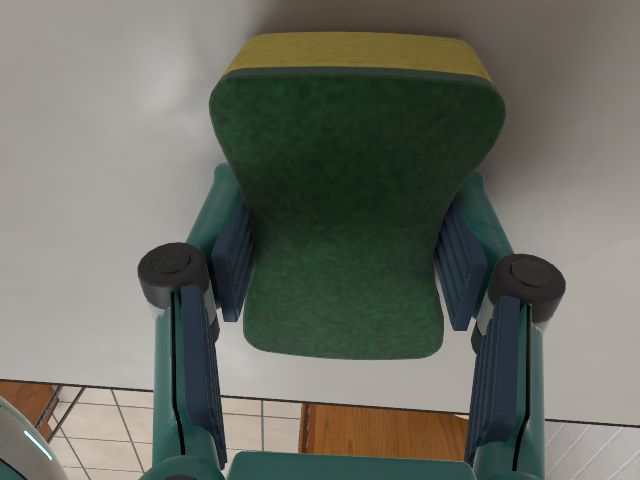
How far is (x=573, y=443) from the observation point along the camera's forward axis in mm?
1056

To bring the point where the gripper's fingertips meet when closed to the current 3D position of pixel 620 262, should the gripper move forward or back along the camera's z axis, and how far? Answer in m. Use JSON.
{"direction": "forward", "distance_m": 0.030}

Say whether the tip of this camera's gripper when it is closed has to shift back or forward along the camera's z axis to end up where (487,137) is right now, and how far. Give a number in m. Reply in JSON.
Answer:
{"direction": "back", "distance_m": 0.034}

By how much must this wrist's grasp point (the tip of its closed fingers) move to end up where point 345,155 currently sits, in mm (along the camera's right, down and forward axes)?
(-2, -13, -30)

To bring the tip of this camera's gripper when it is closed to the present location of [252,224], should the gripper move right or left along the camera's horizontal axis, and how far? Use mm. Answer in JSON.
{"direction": "left", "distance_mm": 26}

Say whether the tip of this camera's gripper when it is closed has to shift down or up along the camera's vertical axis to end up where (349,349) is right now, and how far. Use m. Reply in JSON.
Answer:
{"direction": "down", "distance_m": 0.042}

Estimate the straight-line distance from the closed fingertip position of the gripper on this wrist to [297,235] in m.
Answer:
0.020

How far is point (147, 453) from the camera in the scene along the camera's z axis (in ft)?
7.200

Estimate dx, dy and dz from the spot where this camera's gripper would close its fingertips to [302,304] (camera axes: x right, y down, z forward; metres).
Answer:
(-0.013, 0.026, 0.003)

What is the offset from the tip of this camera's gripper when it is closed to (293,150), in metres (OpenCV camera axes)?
(-0.014, -0.015, -0.030)

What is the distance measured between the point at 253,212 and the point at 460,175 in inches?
2.10

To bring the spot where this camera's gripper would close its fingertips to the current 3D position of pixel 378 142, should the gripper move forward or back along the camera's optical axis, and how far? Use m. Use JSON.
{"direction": "back", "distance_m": 0.033}

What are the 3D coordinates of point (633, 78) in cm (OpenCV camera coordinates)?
(8.5, -4.4, 12.4)

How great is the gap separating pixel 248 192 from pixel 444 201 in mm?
50

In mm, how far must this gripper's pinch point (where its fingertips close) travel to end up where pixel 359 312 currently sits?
29

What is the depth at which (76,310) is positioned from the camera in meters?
0.194

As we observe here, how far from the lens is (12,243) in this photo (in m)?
0.171

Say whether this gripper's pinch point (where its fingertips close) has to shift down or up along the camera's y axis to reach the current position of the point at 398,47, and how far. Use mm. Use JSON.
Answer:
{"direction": "up", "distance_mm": 39}

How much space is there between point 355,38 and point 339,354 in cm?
9.6

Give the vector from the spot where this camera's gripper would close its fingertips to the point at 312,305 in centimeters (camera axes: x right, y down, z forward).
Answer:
(-1.0, 2.6, 0.3)
